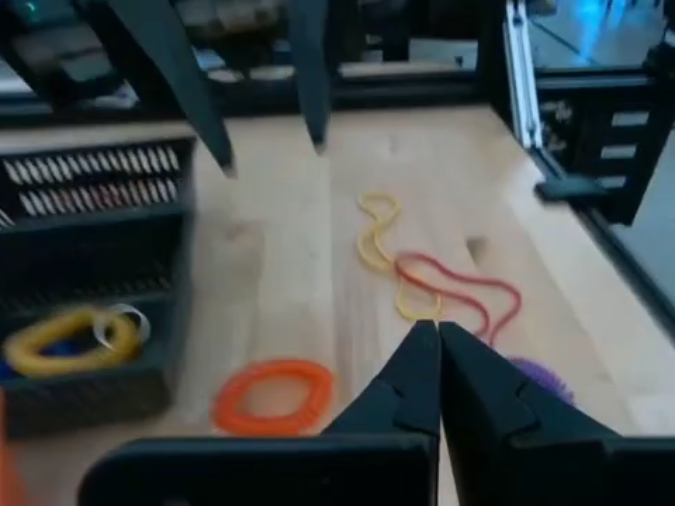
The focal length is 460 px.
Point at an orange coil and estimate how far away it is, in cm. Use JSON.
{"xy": [242, 423], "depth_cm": 19.9}
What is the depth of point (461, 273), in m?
0.294
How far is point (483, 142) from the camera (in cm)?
44.9
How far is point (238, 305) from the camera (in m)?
0.273
